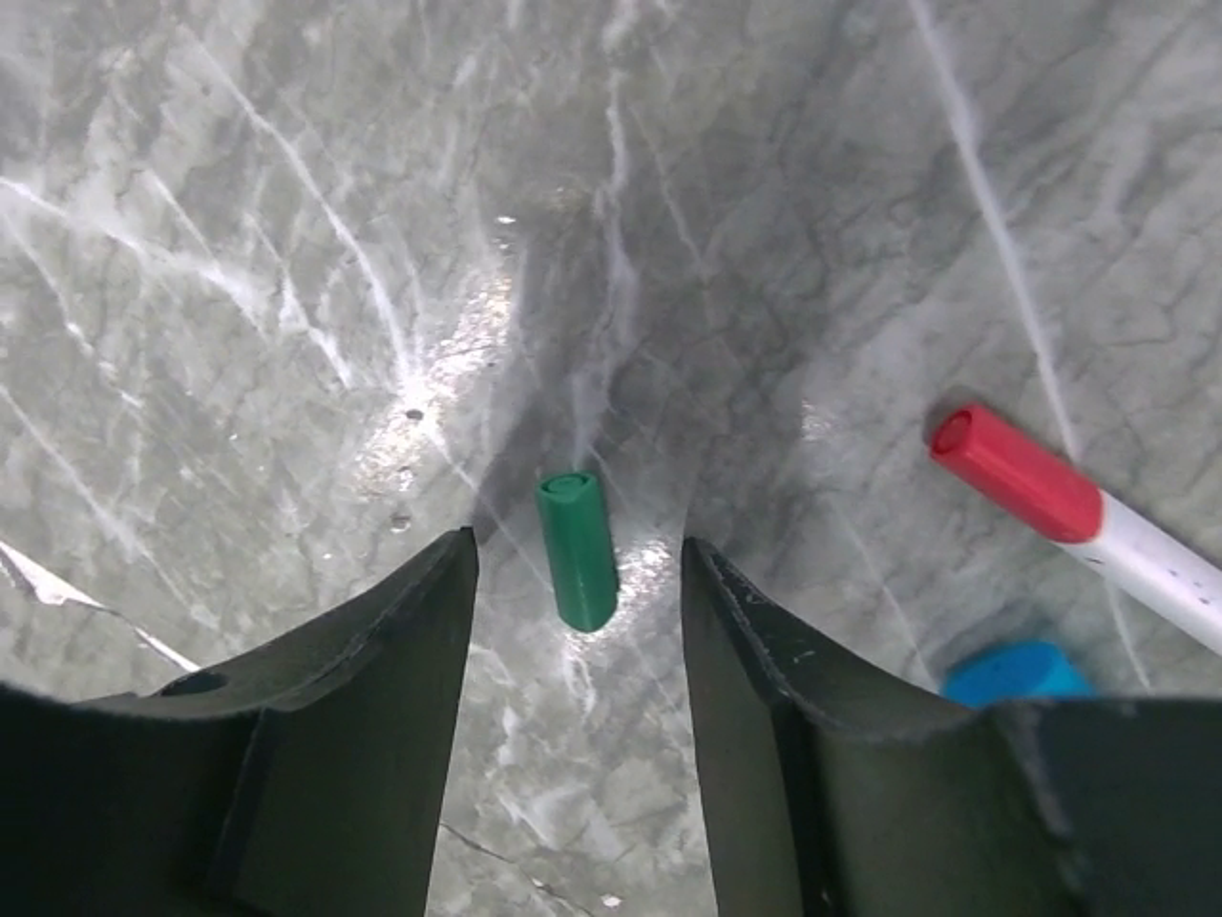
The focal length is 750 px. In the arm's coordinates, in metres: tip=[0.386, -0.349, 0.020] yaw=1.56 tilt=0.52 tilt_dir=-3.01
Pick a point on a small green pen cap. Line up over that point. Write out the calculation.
Small green pen cap: at (569, 505)
Spot straight below the gripper: (578, 552)
Gap right in the picture ≈ -0.001 m
Gap up in the picture ≈ 0.012 m
Picture right, in the arm's axes = (cos(yaw), sin(yaw)) = (cos(1.56), sin(1.56)) = (0.011, 1.000)
Picture up, in the arm's axes = (-sin(yaw), cos(yaw)) = (-1.000, 0.011)
Move = gap right × picture right + gap up × picture up = -0.001 × (0.011, 1.000) + 0.012 × (-1.000, 0.011) = (-0.012, -0.001) m
New position = tip + move = (0.386, -0.349) + (-0.012, -0.001) = (0.374, -0.350) m
Length of the move = √((-0.012)² + (-0.001)²) = 0.012 m
Lined up already (within 0.02 m)? 0.012 < 0.02, so yes
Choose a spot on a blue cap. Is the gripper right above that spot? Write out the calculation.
Blue cap: at (1033, 667)
Spot straight below the gripper: (578, 552)
Gap right in the picture ≈ 0.089 m
Gap up in the picture ≈ -0.018 m
Picture right, in the arm's axes = (cos(yaw), sin(yaw)) = (cos(1.56), sin(1.56)) = (0.011, 1.000)
Picture up, in the arm's axes = (-sin(yaw), cos(yaw)) = (-1.000, 0.011)
Move = gap right × picture right + gap up × picture up = 0.089 × (0.011, 1.000) + (-0.018) × (-1.000, 0.011) = (0.019, 0.089) m
New position = tip + move = (0.386, -0.349) + (0.019, 0.089) = (0.405, -0.260) m
Length of the move = √(0.019² + 0.089²) = 0.091 m
Lined up (within 0.02 m)? 0.091 ≥ 0.02, so no
